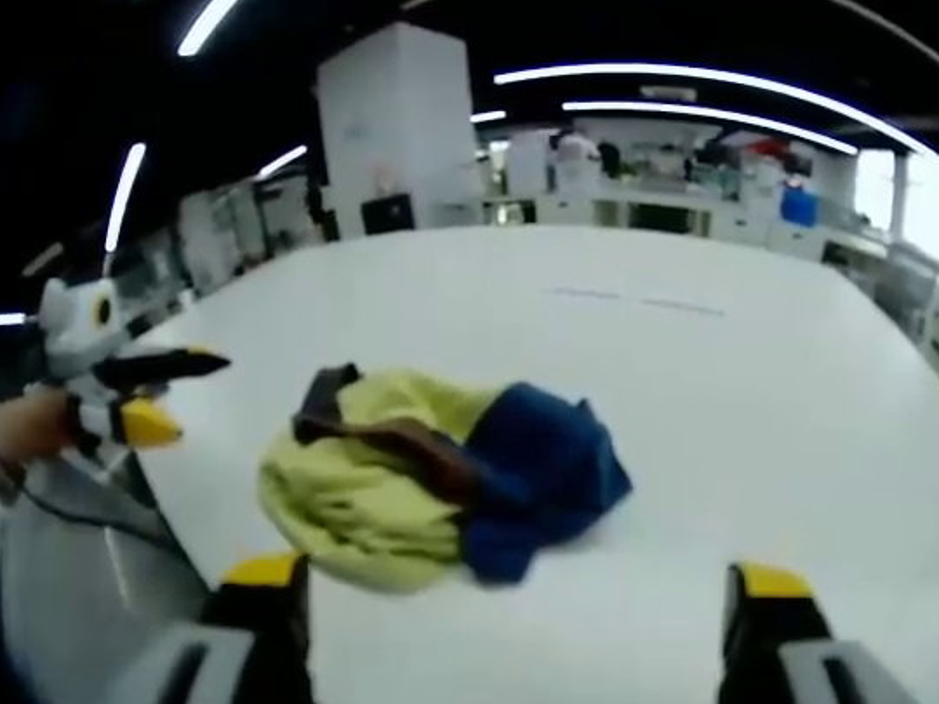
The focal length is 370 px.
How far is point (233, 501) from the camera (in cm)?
23.9
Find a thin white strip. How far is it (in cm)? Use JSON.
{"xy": [572, 105], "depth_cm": 455.6}
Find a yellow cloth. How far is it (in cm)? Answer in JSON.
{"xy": [364, 518], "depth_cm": 19.2}
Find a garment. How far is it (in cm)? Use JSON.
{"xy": [402, 473], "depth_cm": 21.3}
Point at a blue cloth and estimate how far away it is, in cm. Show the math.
Pixel: (553, 475)
Edges: (460, 525), (597, 420)
Size in pixels = sqrt((597 - 460)**2 + (525 - 420)**2) = 173 px
True size ~ 10.1 cm
Depth = focal length * true size / size in pixels = 370 * 10.1 / 173 = 21.6 cm
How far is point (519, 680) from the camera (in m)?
0.137
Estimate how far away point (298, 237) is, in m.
4.541
